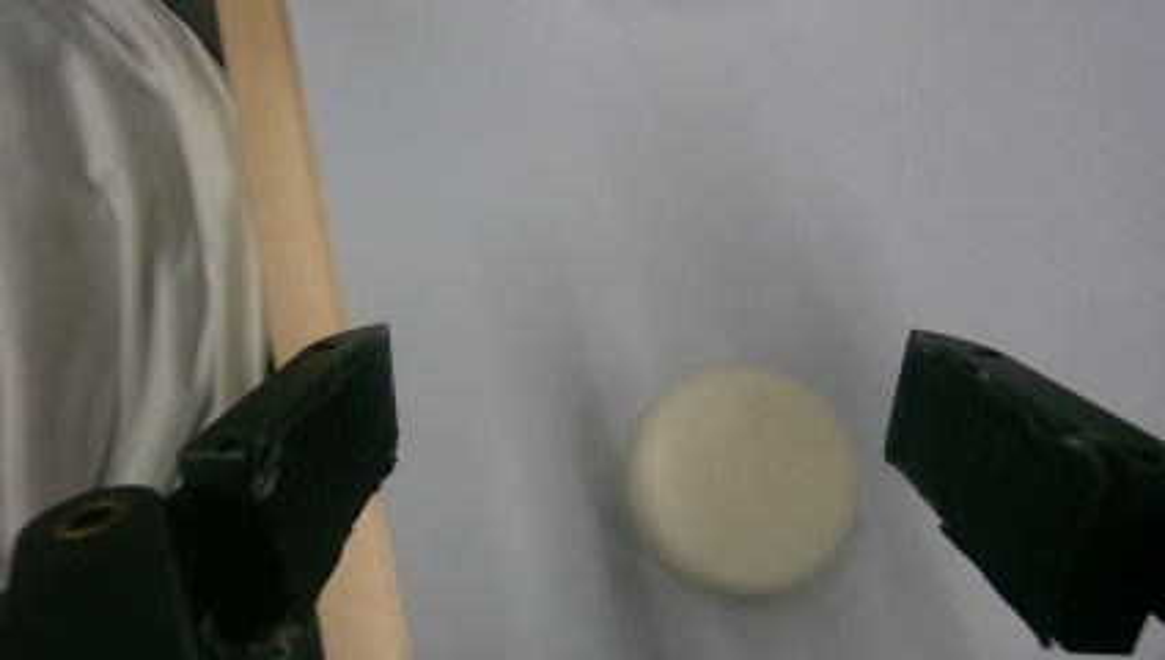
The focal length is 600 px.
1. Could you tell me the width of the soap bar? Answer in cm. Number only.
6.5
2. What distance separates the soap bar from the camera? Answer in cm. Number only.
16.3
